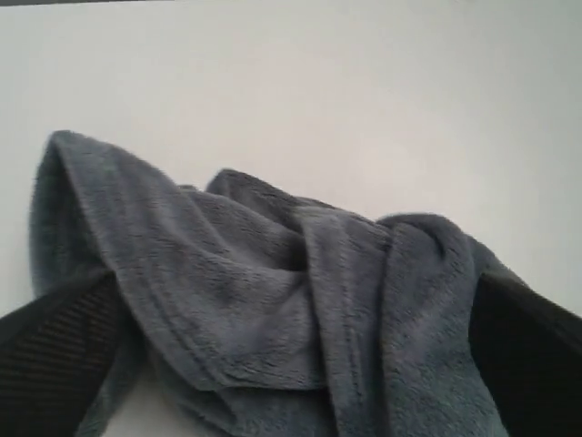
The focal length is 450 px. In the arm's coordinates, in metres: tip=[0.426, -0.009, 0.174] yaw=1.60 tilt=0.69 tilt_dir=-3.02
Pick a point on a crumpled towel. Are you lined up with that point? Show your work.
Crumpled towel: pixel (274, 301)
Where the gripper would land if lowered vertically: (304, 338)
Error right in the picture ≈ -0.016 m
Error up in the picture ≈ 0.018 m
Picture right, in the arm's axes = (cos(yaw), sin(yaw)) = (cos(1.60), sin(1.60)) = (-0.029, 1.000)
Picture up, in the arm's axes = (-sin(yaw), cos(yaw)) = (-1.000, -0.029)
Move = error right * picture right + error up * picture up = -0.016 * (-0.029, 1.000) + 0.018 * (-1.000, -0.029) = (-0.018, -0.017) m
Goal = tip + move = (0.426, -0.009) + (-0.018, -0.017) = (0.408, -0.026) m
Length of the move = sqrt((-0.018)^2 + (-0.017)^2) = 0.025 m
Lined up (within 0.02 m)? 0.025 >= 0.02, so no
